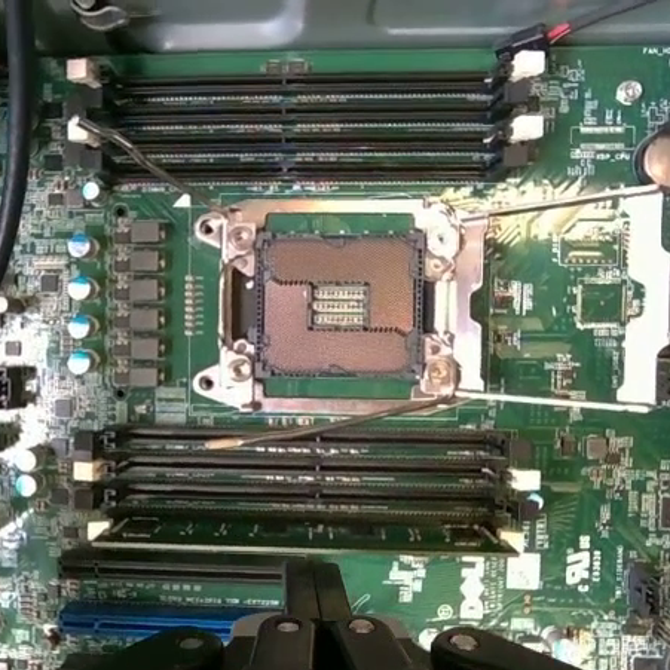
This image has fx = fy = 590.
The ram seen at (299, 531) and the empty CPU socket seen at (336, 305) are 7.9 cm apart.
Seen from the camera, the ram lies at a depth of 19.9 cm.
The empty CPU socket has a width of 5.8 cm.
